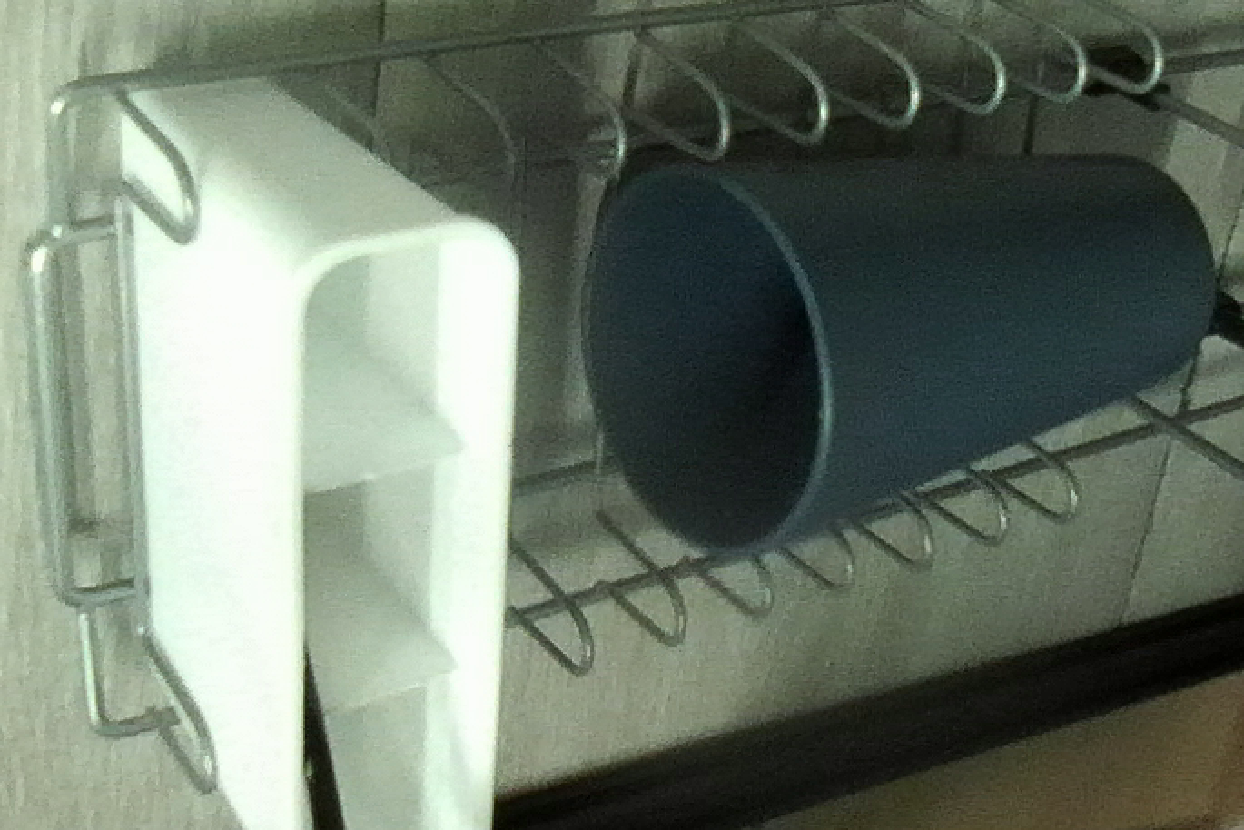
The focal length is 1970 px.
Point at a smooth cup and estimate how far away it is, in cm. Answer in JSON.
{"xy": [1016, 309], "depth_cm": 45.5}
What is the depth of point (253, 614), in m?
0.36
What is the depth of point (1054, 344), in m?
0.47
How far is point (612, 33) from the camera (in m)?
0.46
